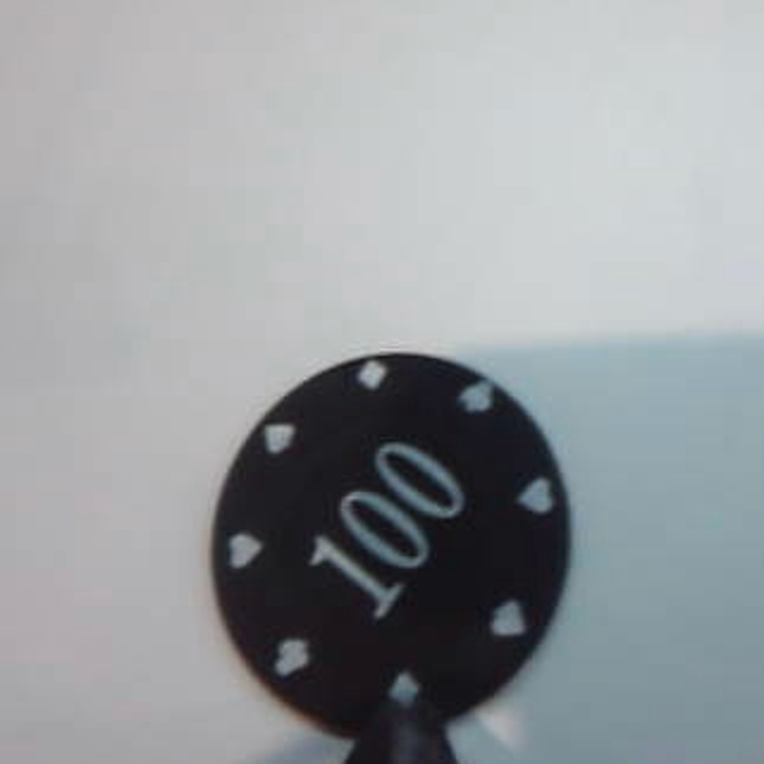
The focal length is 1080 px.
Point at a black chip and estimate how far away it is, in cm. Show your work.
Position in the image: (390, 528)
Edge pixels: (213, 570), (566, 510)
Size in pixels = √((566 - 213)² + (570 - 510)²) = 358 px
Real size ≈ 3.8 cm
Distance = focal length × real size / size in pixels = 1080 × 3.8 / 358 = 11.5 cm
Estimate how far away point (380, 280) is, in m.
0.124
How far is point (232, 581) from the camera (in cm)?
11.3
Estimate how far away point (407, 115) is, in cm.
13.0
